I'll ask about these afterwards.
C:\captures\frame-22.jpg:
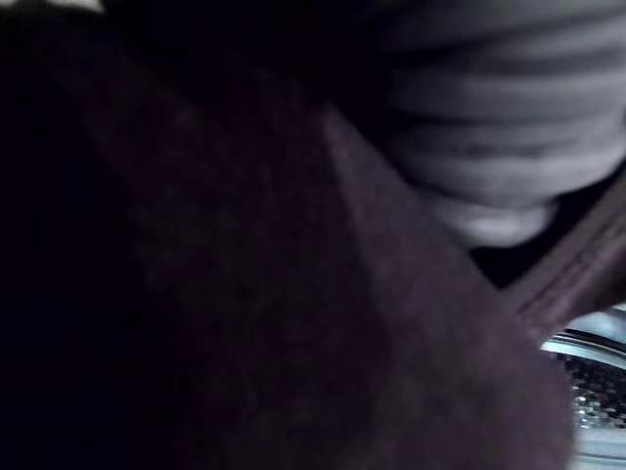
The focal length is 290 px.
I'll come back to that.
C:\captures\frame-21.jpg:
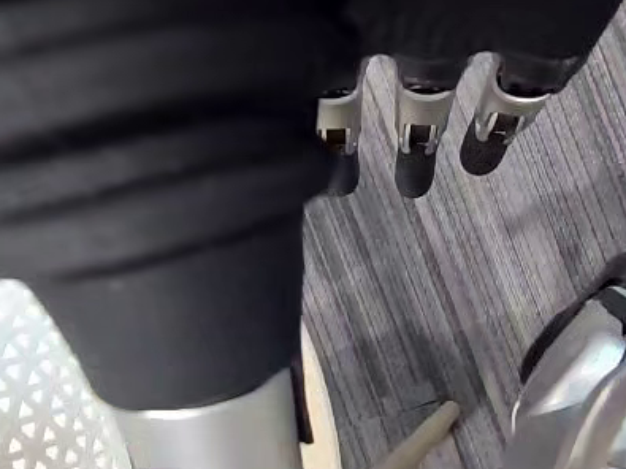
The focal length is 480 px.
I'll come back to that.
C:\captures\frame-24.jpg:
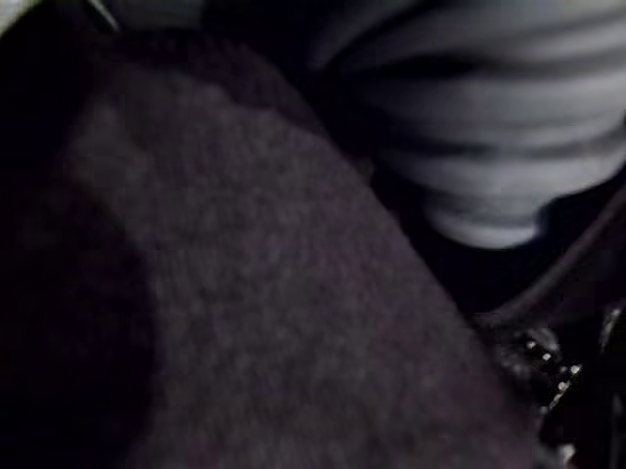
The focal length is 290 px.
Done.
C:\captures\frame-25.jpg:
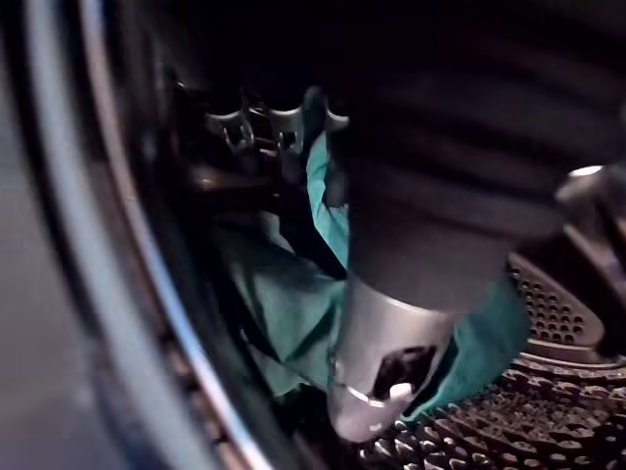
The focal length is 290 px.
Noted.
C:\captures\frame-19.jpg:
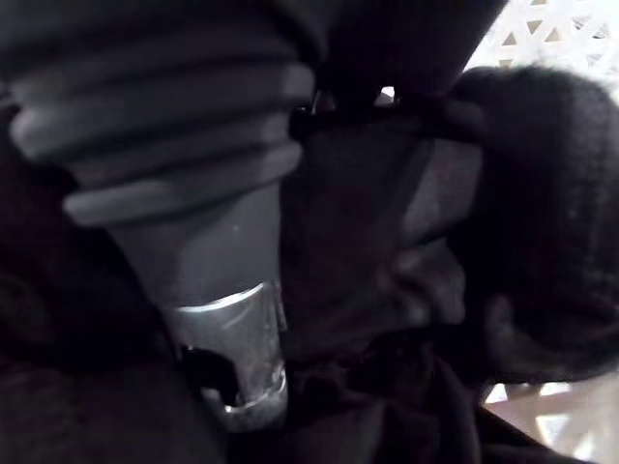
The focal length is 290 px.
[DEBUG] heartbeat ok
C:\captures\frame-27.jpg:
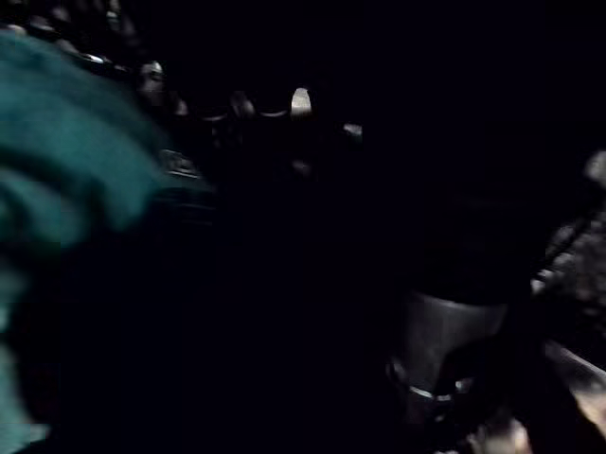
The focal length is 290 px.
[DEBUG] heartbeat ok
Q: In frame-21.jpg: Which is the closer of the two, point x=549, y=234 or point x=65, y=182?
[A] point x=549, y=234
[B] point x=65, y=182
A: [B] point x=65, y=182
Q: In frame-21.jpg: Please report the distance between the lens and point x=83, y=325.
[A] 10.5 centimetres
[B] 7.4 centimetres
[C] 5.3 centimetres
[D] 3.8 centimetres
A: [C] 5.3 centimetres
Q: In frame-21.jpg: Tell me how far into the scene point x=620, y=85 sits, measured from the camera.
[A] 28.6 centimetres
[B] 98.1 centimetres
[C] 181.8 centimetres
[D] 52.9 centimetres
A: [D] 52.9 centimetres
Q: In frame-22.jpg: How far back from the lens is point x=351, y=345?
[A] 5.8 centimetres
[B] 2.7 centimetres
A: [A] 5.8 centimetres
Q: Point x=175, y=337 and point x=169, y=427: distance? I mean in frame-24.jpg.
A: 2.1 centimetres.
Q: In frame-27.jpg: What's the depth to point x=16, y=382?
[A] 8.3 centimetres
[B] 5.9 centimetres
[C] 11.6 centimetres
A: [A] 8.3 centimetres
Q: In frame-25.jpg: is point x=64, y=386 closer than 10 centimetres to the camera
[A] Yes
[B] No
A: [A] Yes
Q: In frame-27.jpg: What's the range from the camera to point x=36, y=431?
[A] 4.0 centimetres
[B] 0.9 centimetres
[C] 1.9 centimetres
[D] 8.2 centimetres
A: [D] 8.2 centimetres
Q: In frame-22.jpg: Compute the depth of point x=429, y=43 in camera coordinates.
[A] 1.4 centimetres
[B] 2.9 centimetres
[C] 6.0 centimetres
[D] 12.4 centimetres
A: [C] 6.0 centimetres
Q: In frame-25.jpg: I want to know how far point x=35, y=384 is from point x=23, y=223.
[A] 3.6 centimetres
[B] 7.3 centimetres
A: [A] 3.6 centimetres
